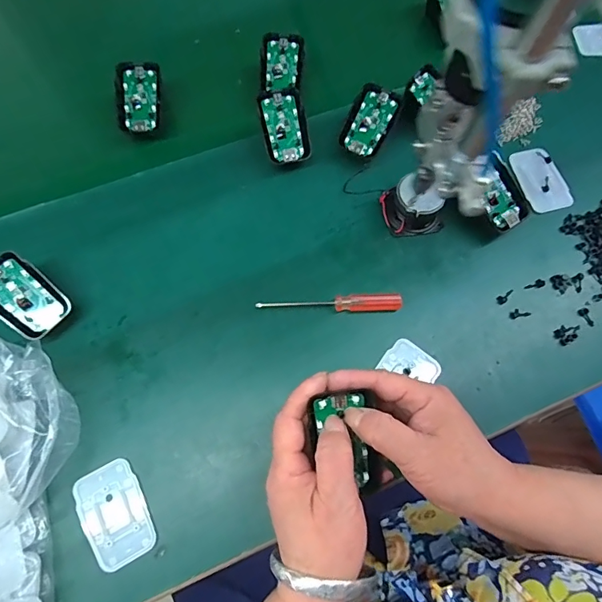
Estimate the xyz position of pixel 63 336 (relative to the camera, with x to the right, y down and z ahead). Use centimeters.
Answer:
(-20.3, 3.0, 37.0)

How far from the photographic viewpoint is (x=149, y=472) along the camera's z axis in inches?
13.18

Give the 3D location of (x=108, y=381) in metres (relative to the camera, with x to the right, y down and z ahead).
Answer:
(-0.160, 0.067, 0.357)

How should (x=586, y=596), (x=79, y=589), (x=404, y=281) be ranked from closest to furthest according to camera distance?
(x=586, y=596)
(x=79, y=589)
(x=404, y=281)

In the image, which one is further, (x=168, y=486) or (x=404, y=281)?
(x=404, y=281)

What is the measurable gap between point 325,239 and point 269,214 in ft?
0.198

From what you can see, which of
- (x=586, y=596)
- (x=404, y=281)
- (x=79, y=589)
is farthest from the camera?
(x=404, y=281)

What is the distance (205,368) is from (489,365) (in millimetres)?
245

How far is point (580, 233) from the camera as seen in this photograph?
0.419 metres

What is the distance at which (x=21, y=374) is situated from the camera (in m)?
0.301

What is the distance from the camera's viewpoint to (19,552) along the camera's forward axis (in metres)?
0.300

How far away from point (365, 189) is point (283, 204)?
0.267ft

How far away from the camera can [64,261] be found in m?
0.396

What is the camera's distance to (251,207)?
16.46 inches

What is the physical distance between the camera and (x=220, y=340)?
37.3 cm

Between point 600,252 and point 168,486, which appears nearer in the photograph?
point 168,486

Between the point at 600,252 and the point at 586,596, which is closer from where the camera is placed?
the point at 586,596

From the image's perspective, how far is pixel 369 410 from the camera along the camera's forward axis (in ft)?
0.886

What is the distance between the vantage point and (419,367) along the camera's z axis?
36.6cm

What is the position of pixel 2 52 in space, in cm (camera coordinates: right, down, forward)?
(-71.4, -59.5, 103.3)

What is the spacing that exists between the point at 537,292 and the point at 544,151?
156mm

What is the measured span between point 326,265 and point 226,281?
3.66 inches

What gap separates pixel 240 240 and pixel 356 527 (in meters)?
0.263
